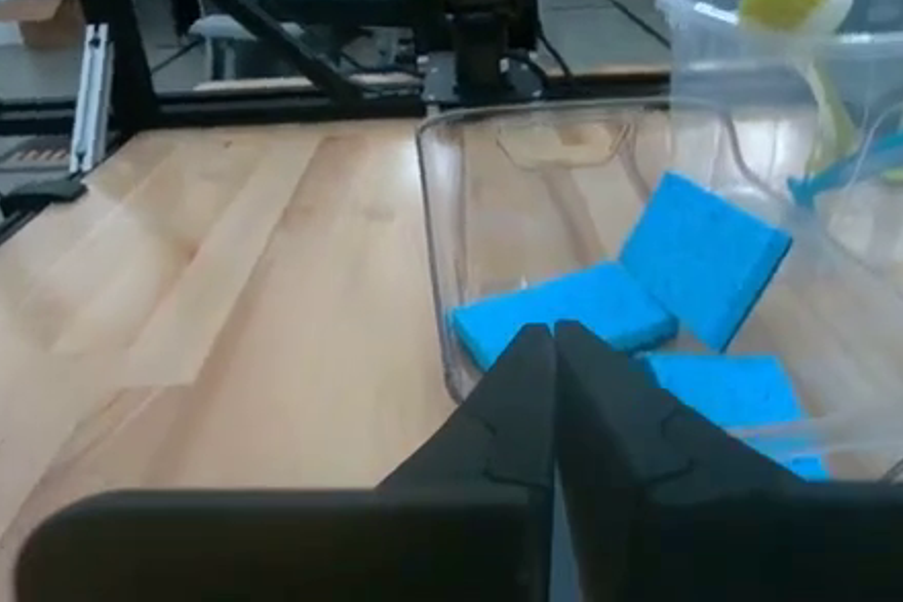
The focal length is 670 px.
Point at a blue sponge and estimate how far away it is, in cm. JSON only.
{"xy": [594, 296], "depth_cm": 35.6}
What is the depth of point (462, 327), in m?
0.336
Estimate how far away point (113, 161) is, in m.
0.614
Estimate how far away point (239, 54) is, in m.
1.440
